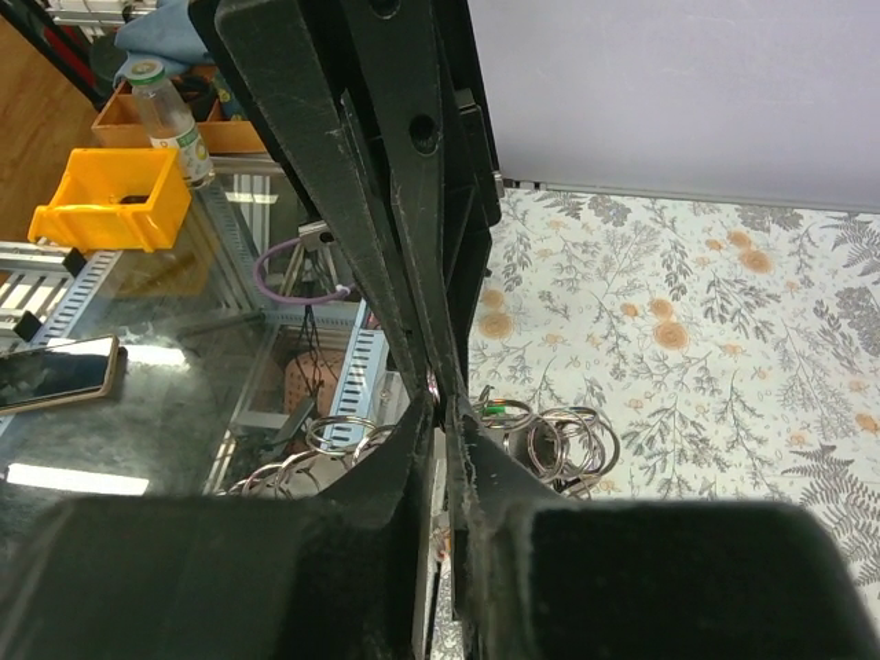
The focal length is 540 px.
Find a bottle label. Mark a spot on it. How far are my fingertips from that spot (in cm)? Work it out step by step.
Where the fingertips would meet: at (442, 403), depth ≈ 14.9 cm
Bottle label: at (194, 158), depth ≈ 74.2 cm
Forward = object depth - fingertip depth = 74.2 - 14.9 = 59.3 cm
Right of the fingertips ≈ -34.7 cm
Down from the fingertips ≈ -26.5 cm
Straight-line distance = sqrt(forward^2 + right^2 + down^2) = sqrt(59.3^2 + (-34.7)^2 + (-26.5)^2) = 73.6 cm
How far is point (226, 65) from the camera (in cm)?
14.1
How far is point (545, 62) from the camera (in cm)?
70.0
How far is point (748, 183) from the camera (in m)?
0.802
